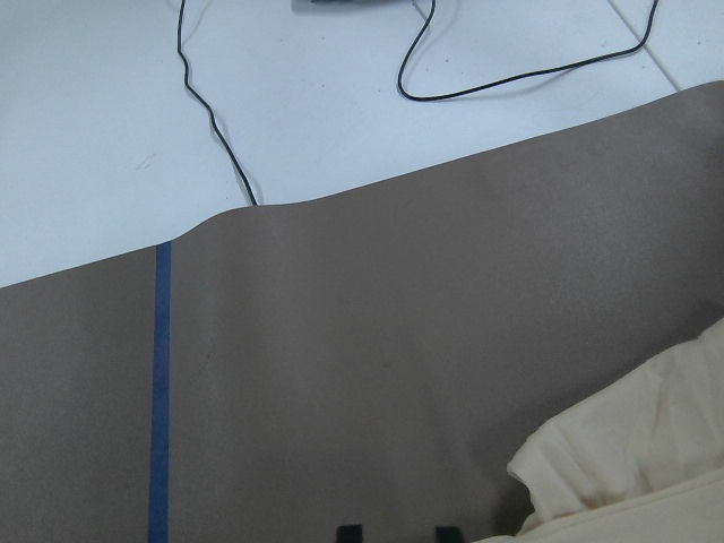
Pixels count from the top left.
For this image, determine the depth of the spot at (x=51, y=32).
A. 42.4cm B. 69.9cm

B

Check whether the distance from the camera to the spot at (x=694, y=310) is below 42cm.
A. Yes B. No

A

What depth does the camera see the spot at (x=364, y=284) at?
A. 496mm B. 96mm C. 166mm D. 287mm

D

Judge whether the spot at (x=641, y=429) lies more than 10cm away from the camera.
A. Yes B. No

A

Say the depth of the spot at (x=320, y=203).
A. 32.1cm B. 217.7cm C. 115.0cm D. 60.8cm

A

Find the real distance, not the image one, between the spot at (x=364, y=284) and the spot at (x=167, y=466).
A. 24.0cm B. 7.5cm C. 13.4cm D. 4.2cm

C

